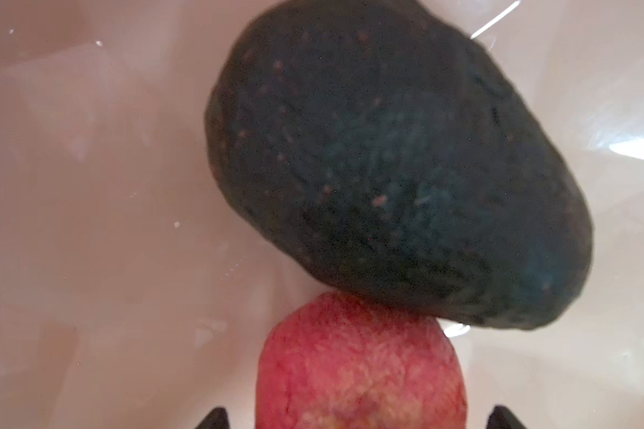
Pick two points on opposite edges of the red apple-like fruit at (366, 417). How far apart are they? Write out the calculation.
True span ≈ 5.0 cm
Edge pixels: (256, 411), (465, 423)
Span in pixels = √((465 − 256)² + (423 − 411)²) = 209 px
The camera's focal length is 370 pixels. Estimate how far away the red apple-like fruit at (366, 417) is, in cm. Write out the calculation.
Distance = focal length × true span ÷ span in pixels = 370 × 5.0 ÷ 209 = 8.9 cm
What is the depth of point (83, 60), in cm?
7.9
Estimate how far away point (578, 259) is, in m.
0.08
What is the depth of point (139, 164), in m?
0.09
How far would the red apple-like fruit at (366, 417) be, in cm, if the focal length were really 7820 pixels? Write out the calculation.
Distance = focal length × true span ÷ span in pixels = 7820 × 5.0 ÷ 209 = 187.1 cm
